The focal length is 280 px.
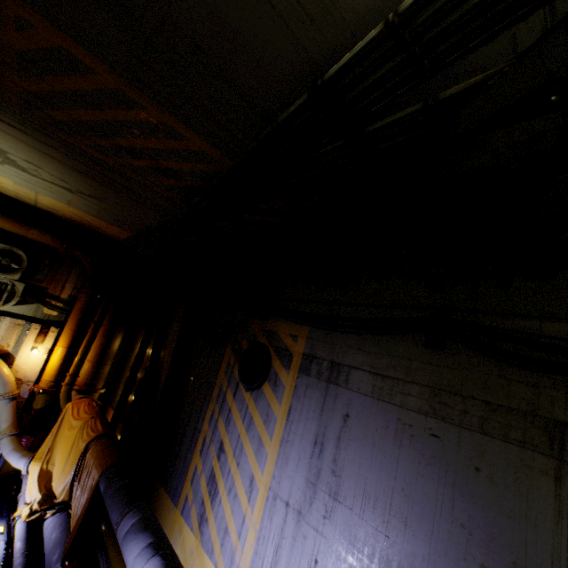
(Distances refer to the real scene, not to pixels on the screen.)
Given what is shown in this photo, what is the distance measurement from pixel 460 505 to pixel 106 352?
9429 mm

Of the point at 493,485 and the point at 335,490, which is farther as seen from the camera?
the point at 335,490

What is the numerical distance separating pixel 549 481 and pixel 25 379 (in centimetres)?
1096

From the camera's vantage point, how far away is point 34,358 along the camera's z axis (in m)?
8.05

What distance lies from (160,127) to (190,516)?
235 inches

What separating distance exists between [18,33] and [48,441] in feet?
27.4

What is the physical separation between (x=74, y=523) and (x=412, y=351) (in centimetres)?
684

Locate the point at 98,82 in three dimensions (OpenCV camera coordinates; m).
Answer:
(-1.85, -2.02, 2.84)

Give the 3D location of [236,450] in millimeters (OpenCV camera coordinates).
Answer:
(-773, 2708, 4621)

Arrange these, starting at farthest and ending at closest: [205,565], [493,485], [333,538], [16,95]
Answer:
[205,565] > [16,95] > [333,538] > [493,485]

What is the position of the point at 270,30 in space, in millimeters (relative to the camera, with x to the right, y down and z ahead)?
(-95, -1743, 1954)

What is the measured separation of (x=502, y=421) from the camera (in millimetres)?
2482

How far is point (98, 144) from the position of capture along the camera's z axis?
13.0ft

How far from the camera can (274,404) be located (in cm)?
440

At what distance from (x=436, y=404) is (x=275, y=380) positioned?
94.5 inches

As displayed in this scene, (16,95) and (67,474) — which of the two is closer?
(16,95)

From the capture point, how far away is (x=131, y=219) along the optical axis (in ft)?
22.4

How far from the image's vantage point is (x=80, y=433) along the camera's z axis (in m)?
6.52

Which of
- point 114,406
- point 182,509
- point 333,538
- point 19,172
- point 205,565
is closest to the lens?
point 333,538

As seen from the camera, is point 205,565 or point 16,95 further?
point 205,565

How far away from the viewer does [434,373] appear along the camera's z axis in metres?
2.99

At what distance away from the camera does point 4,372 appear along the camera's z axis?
7.45m

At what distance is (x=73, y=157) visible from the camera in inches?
179
